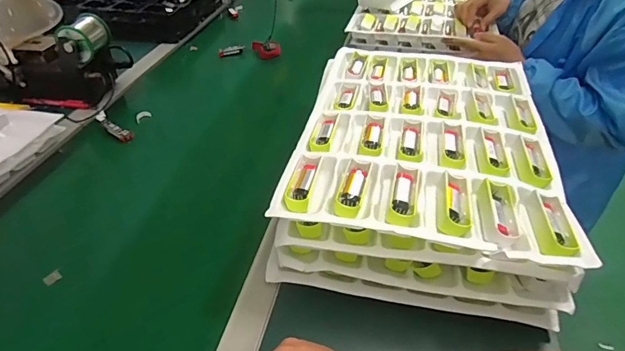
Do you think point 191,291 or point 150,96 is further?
point 150,96

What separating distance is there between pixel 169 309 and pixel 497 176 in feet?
1.733

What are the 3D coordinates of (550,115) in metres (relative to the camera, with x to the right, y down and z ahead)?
(0.475, -0.120, 0.849)

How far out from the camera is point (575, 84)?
2.581ft

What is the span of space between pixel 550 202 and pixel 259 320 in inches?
13.63

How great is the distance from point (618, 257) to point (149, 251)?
1.528m

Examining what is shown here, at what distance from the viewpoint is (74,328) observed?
59.3 cm

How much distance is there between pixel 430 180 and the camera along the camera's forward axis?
49.3 cm

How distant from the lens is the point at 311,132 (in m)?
0.559

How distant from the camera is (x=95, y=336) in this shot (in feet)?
1.990

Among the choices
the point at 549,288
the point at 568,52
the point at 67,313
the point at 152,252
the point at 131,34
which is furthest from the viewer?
the point at 131,34

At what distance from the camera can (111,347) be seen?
613 millimetres

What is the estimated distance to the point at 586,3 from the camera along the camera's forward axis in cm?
73.0

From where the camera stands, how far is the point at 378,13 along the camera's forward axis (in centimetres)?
98.7

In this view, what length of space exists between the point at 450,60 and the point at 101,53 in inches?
25.71

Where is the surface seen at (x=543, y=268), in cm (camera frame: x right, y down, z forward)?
(22.3, 9.0, 41.0)

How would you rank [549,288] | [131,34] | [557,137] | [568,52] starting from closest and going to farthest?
[549,288], [568,52], [557,137], [131,34]

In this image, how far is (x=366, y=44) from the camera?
930 mm

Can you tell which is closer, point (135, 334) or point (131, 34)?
point (135, 334)

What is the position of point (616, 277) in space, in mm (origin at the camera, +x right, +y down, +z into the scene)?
(994, 334, 1387)

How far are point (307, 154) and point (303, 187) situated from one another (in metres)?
0.052

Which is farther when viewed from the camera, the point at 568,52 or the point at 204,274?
the point at 568,52

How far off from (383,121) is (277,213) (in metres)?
0.217
